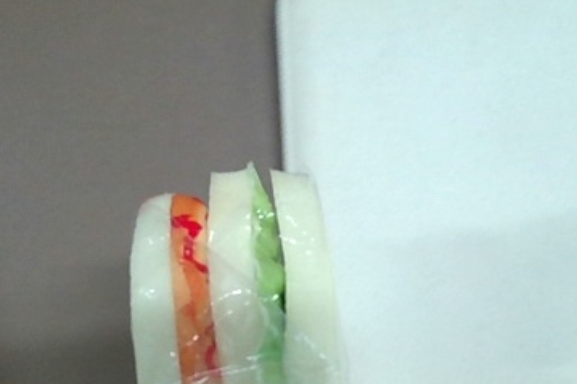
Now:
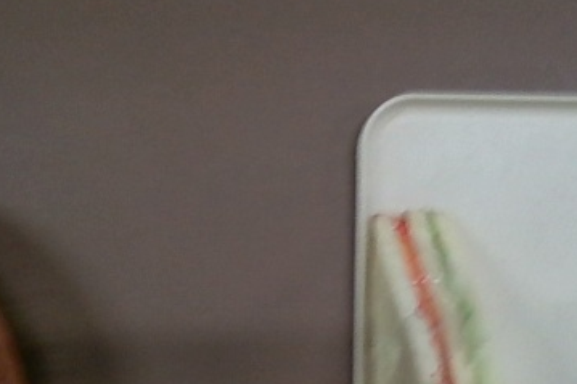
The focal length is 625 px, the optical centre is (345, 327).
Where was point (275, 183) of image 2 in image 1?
[168, 71]
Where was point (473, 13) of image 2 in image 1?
out of view
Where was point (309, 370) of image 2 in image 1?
hidden
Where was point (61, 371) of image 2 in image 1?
out of view
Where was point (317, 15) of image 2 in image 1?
out of view
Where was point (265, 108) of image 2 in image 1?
out of view
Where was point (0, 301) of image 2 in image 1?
out of view
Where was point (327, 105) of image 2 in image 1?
out of view
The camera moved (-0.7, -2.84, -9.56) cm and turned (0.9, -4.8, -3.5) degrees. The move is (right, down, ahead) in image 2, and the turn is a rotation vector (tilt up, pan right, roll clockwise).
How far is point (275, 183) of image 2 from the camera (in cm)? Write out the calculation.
Same point in image 1: (168, 71)
Lens distortion: small
Without the rotation = (168, 71) rotated by (-0.9, 4.8, 3.5) degrees = (239, 79)
Shift in y = 79 − 183 = -104 px
Pixels from centre = 79 − 327 = -248 px
Depth = (focal length × move down − pixels from centre × move ahead) / shift = (625 × (-2.84) − (-248) × (-9.56)) / (-104) = (-1775 − 2370.88) / (-104) = -4145.88 / (-104) = 39.9 cm
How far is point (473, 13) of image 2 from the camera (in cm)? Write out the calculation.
Same point in image 1: out of view, so can't triangulate
Depth ≈ 37.6 cm
